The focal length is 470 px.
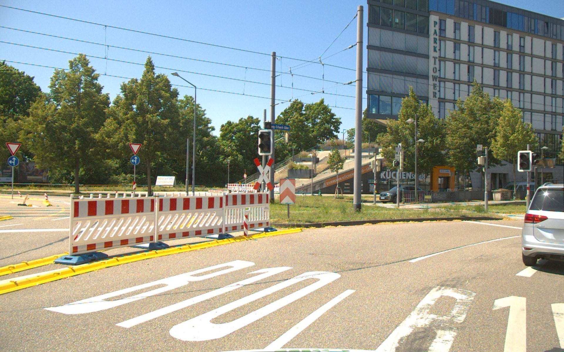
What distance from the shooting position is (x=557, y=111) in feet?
262

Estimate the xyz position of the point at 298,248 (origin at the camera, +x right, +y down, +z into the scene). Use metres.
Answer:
(0.26, 1.60, 10.62)

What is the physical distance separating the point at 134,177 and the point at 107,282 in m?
67.9

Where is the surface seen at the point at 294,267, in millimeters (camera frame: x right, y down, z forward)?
(141, 1549, 8165)

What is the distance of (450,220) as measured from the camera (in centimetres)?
1906

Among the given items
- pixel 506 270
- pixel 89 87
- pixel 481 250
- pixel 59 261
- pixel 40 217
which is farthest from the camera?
pixel 89 87

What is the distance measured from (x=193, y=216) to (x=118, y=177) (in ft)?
190

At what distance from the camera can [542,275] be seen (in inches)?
334

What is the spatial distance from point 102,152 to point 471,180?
171 ft

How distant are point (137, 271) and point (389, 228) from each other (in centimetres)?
970

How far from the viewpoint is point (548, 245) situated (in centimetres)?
828

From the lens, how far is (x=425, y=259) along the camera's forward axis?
31.7ft

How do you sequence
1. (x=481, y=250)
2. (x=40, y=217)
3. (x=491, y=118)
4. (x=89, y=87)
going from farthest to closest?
(x=491, y=118)
(x=89, y=87)
(x=40, y=217)
(x=481, y=250)

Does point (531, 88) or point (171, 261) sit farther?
point (531, 88)

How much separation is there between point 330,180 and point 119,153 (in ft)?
89.0

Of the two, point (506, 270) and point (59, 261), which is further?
point (506, 270)

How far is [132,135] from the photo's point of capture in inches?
1687

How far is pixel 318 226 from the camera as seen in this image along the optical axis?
14880 mm

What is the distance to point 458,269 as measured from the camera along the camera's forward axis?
28.5ft

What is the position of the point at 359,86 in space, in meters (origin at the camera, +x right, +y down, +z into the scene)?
(3.37, -3.81, 21.83)

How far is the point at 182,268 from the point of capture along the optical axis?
25.1 ft

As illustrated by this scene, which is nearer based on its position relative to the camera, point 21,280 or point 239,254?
point 21,280

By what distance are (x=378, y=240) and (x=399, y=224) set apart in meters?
4.96
